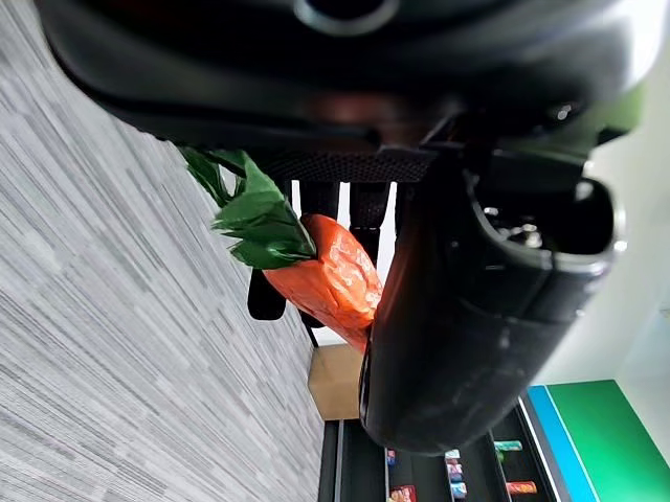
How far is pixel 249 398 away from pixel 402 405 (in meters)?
1.713

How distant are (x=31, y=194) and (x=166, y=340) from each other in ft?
1.883

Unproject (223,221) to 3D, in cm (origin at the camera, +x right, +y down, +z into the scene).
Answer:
(-4.1, -1.4, 10.0)

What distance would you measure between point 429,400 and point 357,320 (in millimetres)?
40

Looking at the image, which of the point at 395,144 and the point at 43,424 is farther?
the point at 43,424

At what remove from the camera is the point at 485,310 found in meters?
0.056

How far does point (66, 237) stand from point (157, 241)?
32.8cm

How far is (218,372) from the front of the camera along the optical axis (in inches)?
53.28

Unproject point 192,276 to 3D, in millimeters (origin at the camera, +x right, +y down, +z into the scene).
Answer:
(-646, 47, 1278)

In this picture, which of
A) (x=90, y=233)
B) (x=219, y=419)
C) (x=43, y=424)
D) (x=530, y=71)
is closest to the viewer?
(x=530, y=71)

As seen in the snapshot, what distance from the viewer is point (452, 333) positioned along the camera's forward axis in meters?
0.060

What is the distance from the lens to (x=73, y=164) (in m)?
0.838

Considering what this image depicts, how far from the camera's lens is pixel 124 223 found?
98.1 centimetres

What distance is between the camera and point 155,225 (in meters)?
1.121

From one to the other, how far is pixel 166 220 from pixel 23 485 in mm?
835

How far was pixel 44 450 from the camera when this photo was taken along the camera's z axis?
679 mm

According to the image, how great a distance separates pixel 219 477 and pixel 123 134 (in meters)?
1.302

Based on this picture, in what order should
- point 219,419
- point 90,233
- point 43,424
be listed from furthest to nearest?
point 219,419
point 90,233
point 43,424

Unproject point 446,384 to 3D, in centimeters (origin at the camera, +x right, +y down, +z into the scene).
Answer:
(2.1, 2.6, 7.0)

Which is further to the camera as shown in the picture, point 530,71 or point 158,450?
point 158,450

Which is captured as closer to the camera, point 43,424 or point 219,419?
point 43,424

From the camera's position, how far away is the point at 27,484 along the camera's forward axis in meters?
0.632

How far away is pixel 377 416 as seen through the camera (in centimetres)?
8.4
